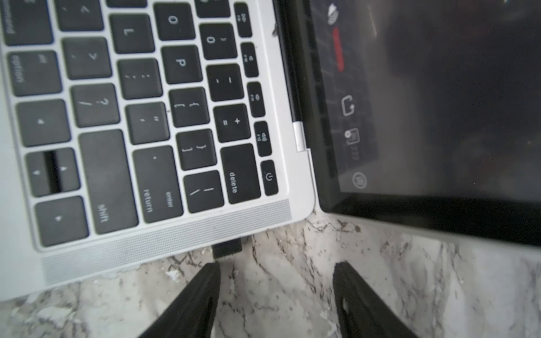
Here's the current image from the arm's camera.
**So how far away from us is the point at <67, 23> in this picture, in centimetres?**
7.9 cm

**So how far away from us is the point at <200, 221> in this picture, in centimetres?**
8.9 cm

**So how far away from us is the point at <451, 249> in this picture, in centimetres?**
13.4 cm

